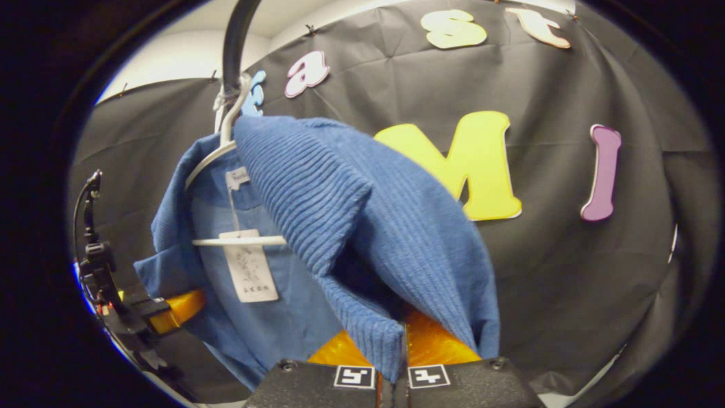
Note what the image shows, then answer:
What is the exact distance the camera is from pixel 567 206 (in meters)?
0.359

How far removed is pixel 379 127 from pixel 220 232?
0.524 meters

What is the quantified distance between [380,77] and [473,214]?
0.542 meters

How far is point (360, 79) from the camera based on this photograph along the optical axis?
612 mm

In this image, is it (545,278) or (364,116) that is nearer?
(545,278)

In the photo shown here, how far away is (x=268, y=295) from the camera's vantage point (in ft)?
0.696

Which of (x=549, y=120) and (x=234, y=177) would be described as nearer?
(x=234, y=177)

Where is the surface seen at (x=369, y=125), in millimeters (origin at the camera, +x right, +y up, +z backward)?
(13, 265, -612)

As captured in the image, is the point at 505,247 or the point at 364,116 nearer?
the point at 505,247

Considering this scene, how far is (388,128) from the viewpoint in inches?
22.69

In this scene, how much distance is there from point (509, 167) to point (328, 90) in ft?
2.065

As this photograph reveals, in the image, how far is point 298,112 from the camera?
722 mm

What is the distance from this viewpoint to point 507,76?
0.399m

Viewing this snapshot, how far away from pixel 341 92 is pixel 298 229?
0.706 meters

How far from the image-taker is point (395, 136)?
567 millimetres

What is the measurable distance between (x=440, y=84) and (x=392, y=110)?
0.167 meters

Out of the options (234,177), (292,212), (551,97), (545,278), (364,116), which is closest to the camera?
(292,212)

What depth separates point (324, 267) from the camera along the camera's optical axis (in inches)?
3.29

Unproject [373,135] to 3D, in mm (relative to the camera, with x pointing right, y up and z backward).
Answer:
(26, 226, -607)

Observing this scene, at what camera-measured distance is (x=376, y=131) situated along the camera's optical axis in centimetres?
60.1

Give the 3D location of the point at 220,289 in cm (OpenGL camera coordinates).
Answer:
(-18.1, -11.3, -21.0)

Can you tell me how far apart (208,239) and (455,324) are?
0.256m

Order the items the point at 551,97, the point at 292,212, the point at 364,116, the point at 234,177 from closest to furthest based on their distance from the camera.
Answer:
1. the point at 292,212
2. the point at 234,177
3. the point at 551,97
4. the point at 364,116
